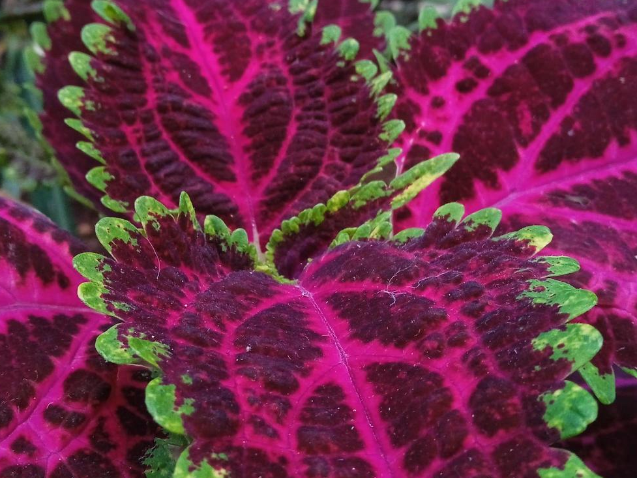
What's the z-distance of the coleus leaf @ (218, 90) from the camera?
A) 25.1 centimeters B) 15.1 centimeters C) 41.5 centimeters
A
